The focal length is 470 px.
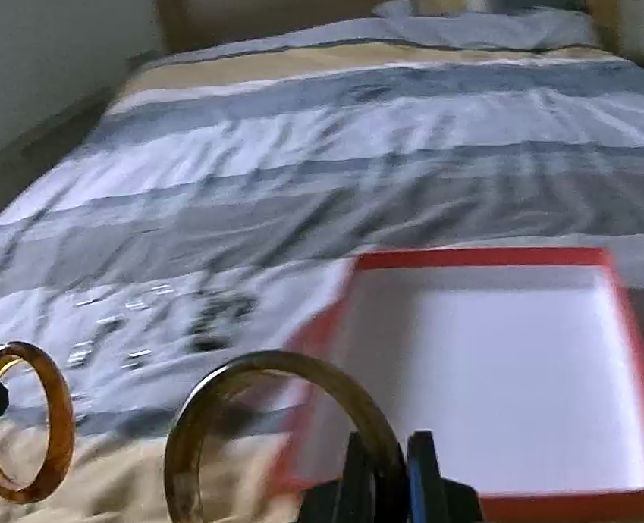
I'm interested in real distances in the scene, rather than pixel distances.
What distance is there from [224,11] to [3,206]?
1145mm

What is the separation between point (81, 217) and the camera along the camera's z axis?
2.361ft

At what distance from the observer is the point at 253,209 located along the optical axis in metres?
0.574

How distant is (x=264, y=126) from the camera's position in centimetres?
90.5

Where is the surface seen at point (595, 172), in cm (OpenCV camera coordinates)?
(32.6, -11.9, 49.0)

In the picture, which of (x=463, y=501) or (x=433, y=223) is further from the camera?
(x=433, y=223)

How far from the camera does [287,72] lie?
1.324 m

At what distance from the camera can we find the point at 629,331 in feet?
0.770

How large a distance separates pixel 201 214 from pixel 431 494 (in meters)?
0.556

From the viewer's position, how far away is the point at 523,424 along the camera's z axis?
0.825 feet

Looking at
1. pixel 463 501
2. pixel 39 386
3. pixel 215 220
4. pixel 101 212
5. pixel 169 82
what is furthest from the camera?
pixel 169 82

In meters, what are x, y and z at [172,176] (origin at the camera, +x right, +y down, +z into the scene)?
(-0.260, -0.151, 0.771)

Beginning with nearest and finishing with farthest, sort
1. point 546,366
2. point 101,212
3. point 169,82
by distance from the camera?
point 546,366
point 101,212
point 169,82

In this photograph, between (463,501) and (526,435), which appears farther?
(526,435)

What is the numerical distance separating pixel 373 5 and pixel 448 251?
5.124 ft

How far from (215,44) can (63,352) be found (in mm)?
1698

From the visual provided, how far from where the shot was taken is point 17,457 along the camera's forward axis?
1.024 feet

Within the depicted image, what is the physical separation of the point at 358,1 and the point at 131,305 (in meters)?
1.556

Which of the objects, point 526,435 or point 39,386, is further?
point 39,386

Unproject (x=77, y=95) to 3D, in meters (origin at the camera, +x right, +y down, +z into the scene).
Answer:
(-1.151, -0.797, 1.862)

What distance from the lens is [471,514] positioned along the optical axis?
0.257 feet

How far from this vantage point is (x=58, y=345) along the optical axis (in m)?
0.435

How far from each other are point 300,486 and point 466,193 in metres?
0.373
